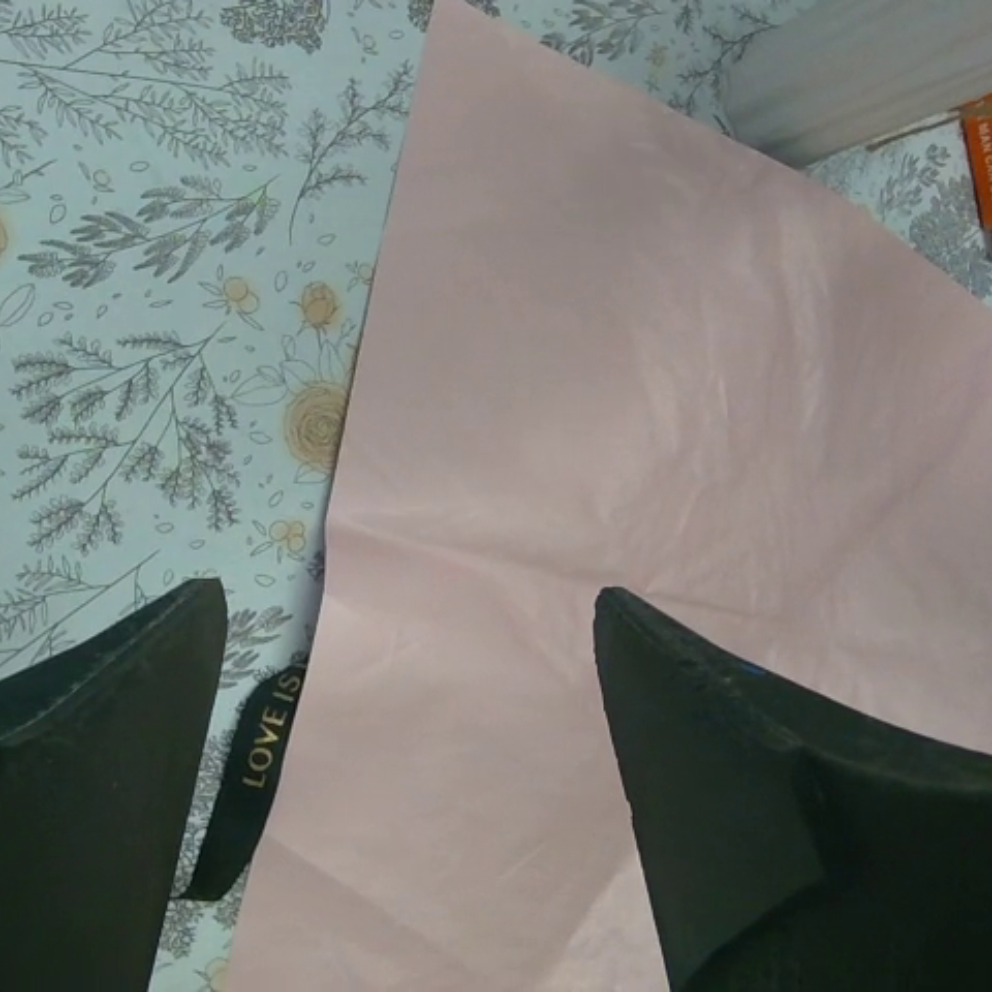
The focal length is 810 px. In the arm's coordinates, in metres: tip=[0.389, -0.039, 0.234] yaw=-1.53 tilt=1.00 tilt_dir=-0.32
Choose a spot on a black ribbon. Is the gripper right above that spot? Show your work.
Black ribbon: pixel (253, 769)
Spot straight below the gripper: (165, 560)
Gap right in the image ~ 0.038 m
Gap up in the image ~ -0.092 m
Image right, in the arm's axes = (cos(yaw), sin(yaw)) = (cos(-1.53), sin(-1.53)) = (0.041, -0.999)
Image up, in the arm's axes = (-sin(yaw), cos(yaw)) = (0.999, 0.041)
Move = gap right * image right + gap up * image up = 0.038 * (0.041, -0.999) + (-0.092) * (0.999, 0.041) = (-0.090, -0.042) m
New position = tip + move = (0.389, -0.039) + (-0.090, -0.042) = (0.299, -0.081) m
Length of the move = sqrt((-0.090)**2 + (-0.042)**2) = 0.099 m
Lined up (within 0.02 m)? 0.099 >= 0.02, so no
